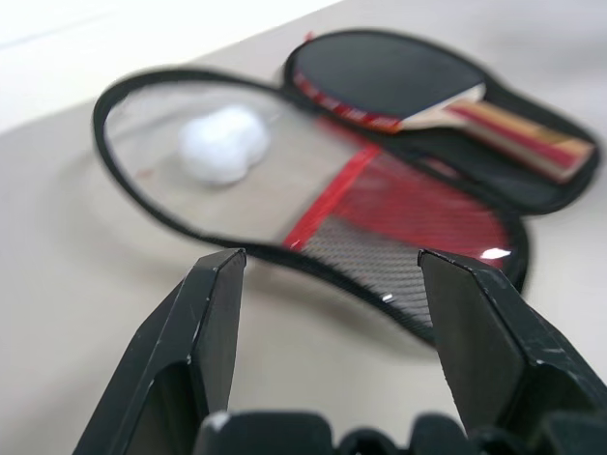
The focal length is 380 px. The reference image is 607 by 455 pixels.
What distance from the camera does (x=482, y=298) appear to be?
7.2 centimetres

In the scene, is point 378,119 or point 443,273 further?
point 378,119

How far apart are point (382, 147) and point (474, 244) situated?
0.09 meters

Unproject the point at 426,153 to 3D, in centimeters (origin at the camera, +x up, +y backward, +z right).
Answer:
(4.9, -25.1, 8.1)

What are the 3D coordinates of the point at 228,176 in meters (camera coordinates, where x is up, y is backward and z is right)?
(0.030, -0.226, -0.045)

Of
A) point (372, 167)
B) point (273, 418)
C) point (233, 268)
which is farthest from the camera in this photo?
point (372, 167)

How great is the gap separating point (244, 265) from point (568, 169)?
0.23 meters

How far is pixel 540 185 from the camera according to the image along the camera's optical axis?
9.22 inches

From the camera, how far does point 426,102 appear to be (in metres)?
0.29

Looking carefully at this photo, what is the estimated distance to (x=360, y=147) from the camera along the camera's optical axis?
0.26m

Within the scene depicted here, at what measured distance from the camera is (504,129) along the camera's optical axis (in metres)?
0.26

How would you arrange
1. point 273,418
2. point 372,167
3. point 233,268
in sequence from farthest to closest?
point 372,167 > point 233,268 > point 273,418

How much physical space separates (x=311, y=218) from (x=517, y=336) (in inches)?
5.89

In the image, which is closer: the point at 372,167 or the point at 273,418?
the point at 273,418

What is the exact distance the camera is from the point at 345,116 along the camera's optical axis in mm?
276

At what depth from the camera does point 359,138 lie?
0.864ft

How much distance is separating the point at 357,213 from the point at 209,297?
0.500 ft

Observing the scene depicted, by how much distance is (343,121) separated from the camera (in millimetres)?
274

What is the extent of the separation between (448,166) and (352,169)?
6.4 cm

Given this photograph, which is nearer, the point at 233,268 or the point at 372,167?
the point at 233,268

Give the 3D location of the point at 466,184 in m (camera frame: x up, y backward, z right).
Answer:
(0.026, -0.231, 0.099)

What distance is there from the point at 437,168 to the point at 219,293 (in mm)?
201

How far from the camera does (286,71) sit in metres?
0.31
